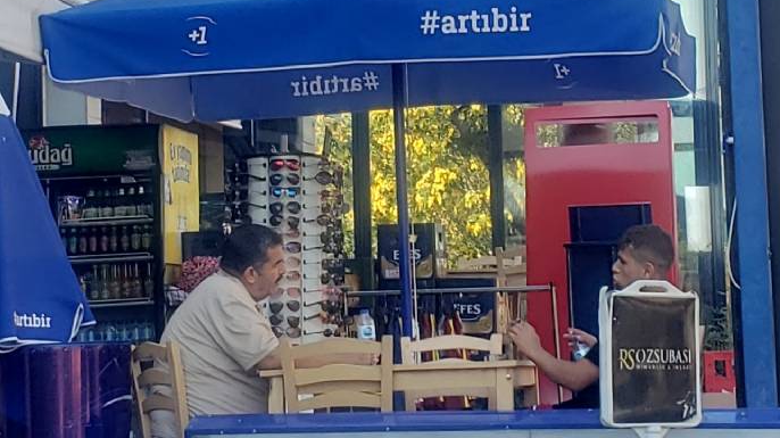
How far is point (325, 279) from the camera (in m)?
9.977
